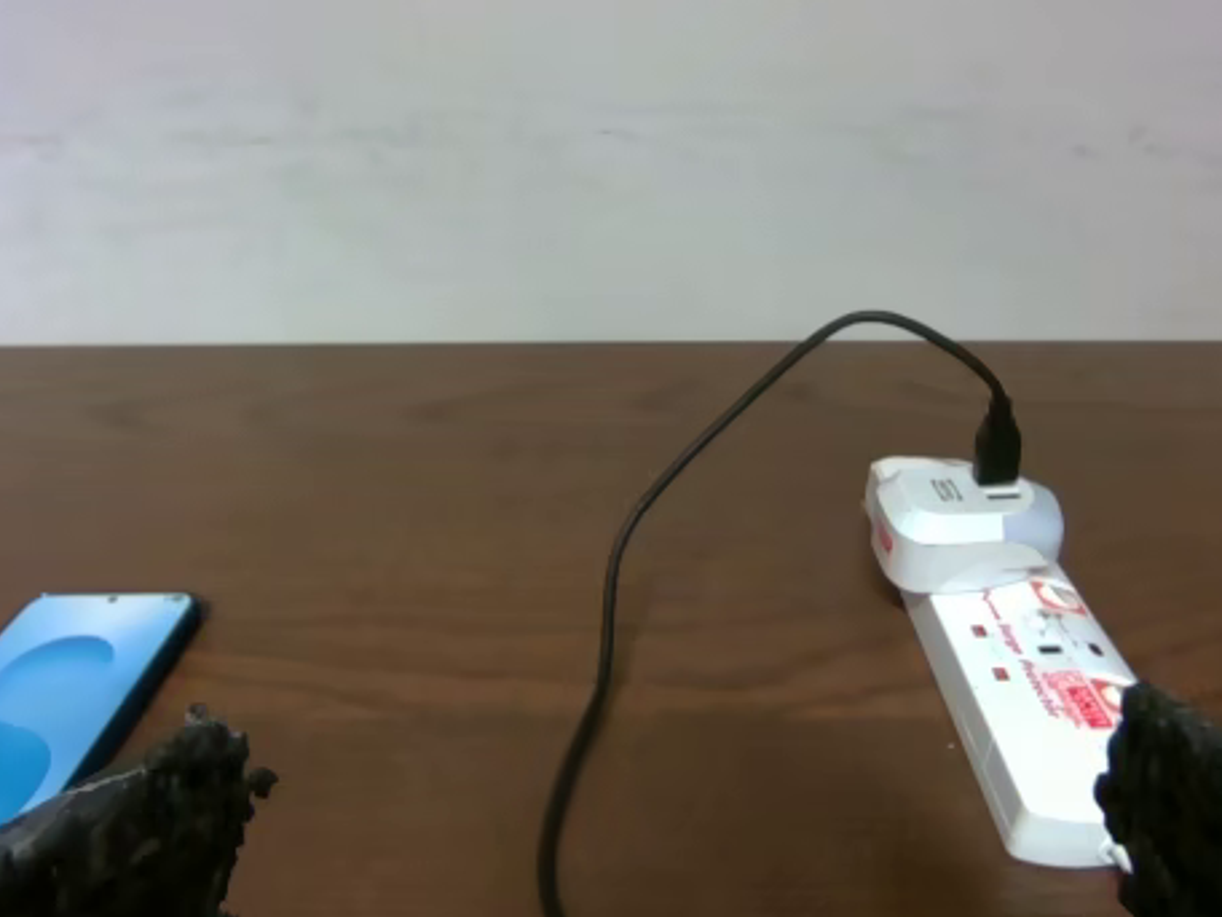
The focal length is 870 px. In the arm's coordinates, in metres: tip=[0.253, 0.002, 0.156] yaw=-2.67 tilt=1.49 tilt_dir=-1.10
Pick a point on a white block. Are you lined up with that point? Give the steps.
White block: at (955, 508)
Spot straight below the gripper: below the image
Offset right in the image ≈ 0.115 m
Offset up in the image ≈ 0.219 m
Image right, in the arm's axes = (cos(yaw), sin(yaw)) = (cos(-2.67), sin(-2.67)) = (-0.891, -0.454)
Image up, in the arm's axes = (-sin(yaw), cos(yaw)) = (0.454, -0.891)
Move = offset right × image right + offset up × image up = 0.115 × (-0.891, -0.454) + 0.219 × (0.454, -0.891) = (-0.003, -0.247) m
Target = tip + move = (0.253, 0.002) + (-0.003, -0.247) = (0.250, -0.245) m
Length of the move = √((-0.003)² + (-0.247)²) = 0.247 m
Lined up (within 0.02 m)? 0.247 ≥ 0.02, so no
